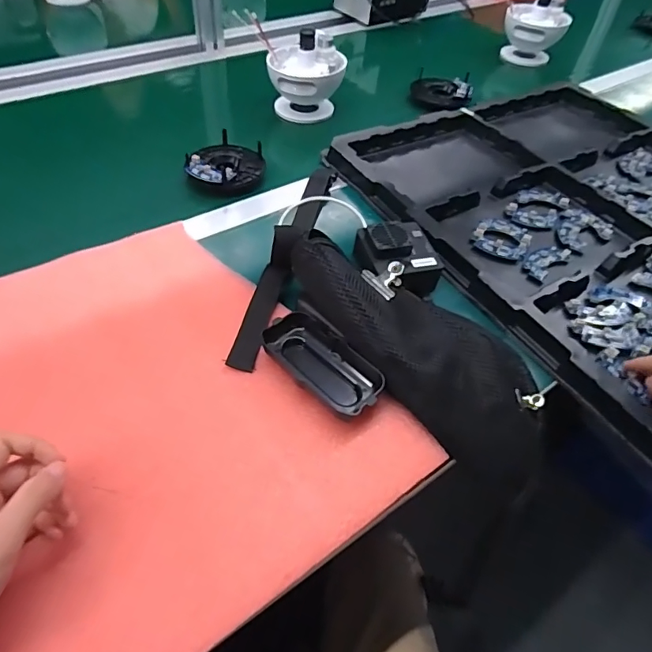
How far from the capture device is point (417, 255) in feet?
1.642

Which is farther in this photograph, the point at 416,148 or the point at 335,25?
the point at 335,25

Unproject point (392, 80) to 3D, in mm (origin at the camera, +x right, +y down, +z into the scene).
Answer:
(157, -583, 1132)

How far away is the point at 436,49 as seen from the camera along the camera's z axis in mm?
1144

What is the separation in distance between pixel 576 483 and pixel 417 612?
650 mm

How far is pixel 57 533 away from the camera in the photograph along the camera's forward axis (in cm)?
29.6

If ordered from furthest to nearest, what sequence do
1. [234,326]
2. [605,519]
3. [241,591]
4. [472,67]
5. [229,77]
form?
1. [472,67]
2. [605,519]
3. [229,77]
4. [234,326]
5. [241,591]

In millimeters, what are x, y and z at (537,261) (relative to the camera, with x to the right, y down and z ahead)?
(237, -73, 544)

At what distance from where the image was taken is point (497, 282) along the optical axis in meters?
0.488

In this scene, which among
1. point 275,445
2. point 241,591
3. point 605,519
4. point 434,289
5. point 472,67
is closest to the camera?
point 241,591

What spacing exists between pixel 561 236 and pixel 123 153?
1.467m

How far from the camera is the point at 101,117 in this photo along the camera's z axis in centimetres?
145.3

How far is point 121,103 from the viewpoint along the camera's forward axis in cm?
149.3

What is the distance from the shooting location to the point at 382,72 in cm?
110.5

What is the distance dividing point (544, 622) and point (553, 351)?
78.4 centimetres

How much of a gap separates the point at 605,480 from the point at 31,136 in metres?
1.664

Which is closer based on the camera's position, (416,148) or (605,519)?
(416,148)

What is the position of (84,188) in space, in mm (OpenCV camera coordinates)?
(-783, -446, 1493)

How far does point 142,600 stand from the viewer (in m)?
0.291

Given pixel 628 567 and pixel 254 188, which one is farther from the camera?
pixel 628 567

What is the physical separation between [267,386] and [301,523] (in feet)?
0.386

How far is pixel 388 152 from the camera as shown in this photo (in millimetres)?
684

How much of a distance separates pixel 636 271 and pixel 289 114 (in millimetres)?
532
